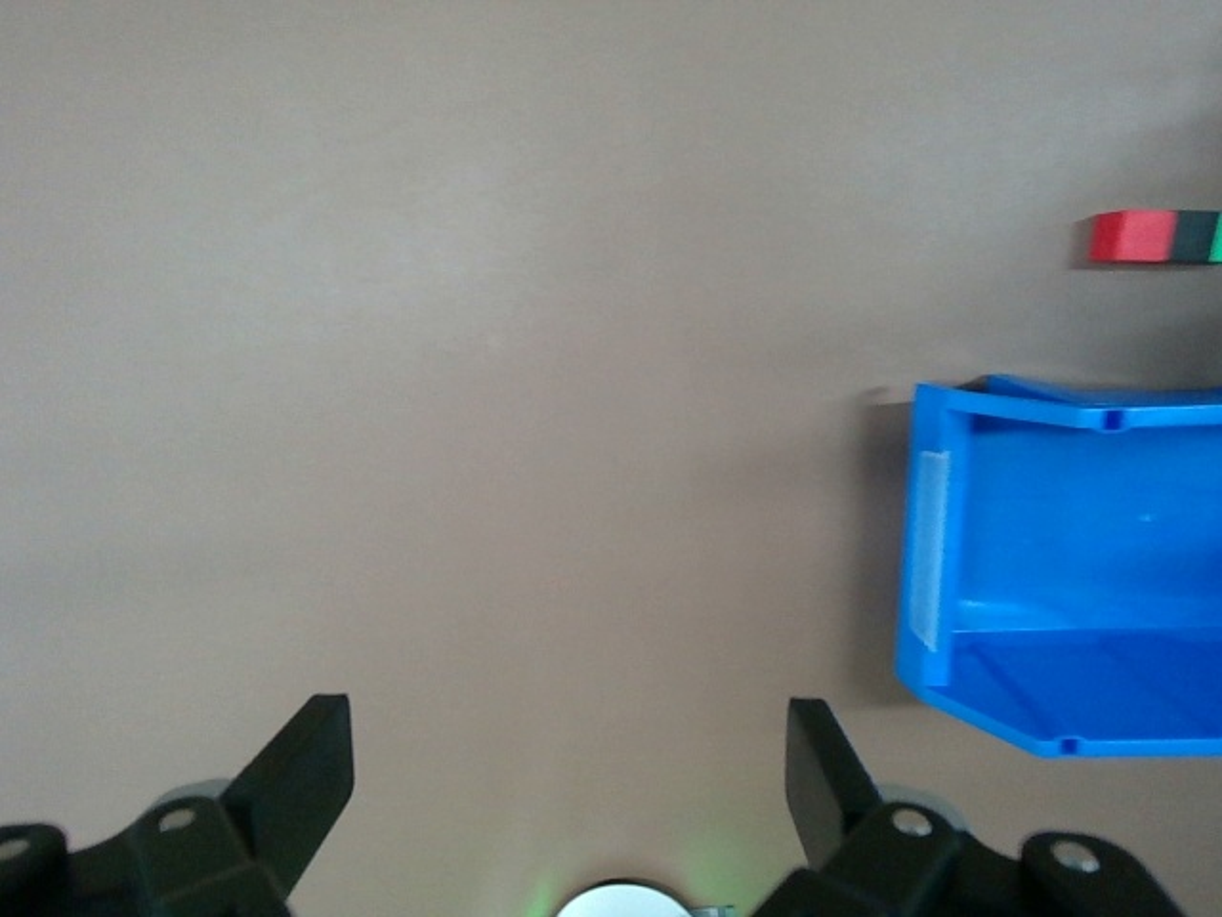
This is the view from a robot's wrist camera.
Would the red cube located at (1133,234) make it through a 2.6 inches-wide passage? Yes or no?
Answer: Yes
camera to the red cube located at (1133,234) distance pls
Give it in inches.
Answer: Depth: 20.3 inches.
